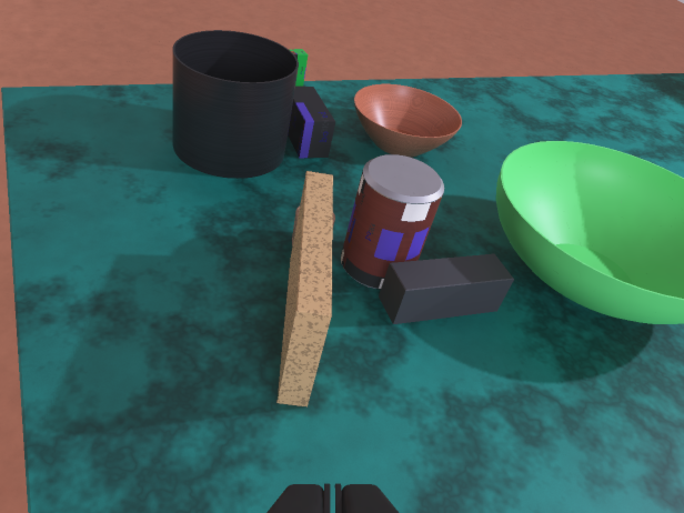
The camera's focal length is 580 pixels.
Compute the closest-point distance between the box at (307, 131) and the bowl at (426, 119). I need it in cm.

4

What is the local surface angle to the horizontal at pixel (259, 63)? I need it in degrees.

90

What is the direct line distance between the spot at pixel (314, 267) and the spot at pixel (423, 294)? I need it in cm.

14

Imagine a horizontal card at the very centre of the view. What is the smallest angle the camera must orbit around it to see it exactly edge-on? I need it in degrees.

39

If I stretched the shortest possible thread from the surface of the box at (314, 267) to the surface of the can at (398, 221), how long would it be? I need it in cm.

3

